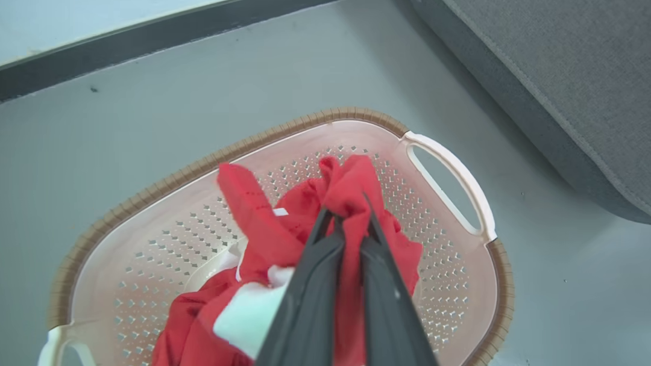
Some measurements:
Question: depth of the basket near [139, 200]
Answer in centimeters.
Answer: 21.6 centimeters

Question: Point [187, 147] — depth in centimeters?
Answer: 39.9 centimeters

Question: Tell me the distance between point [425, 38] and the basket near [139, 200]. Answer in centimeters.
Answer: 50.3 centimeters

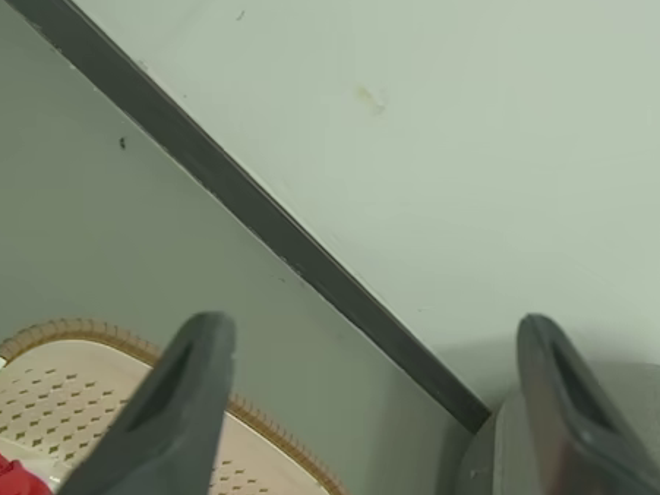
Question: depth of the basket near [312, 486]
Answer in centimeters.
Answer: 46.2 centimeters

Question: Point [387, 5] — depth in centimeters?
Answer: 58.7 centimeters

Question: Tell me the distance between the basket near [312, 486] and point [387, 5]. Answer in centimeters.
Answer: 38.0 centimeters

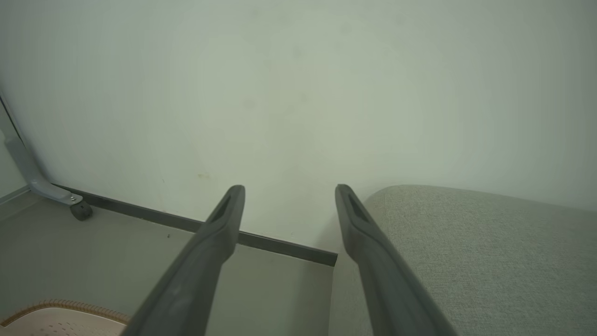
Question: depth of point [310, 108]
Answer in centimeters.
Answer: 41.5 centimeters

Question: The black caster near [80, 210] — depth in centimeters?
Answer: 66.6 centimeters

Question: Tell me the distance between point [482, 99] and the black caster near [80, 210]. Answer in centimeters.
Answer: 101.3 centimeters

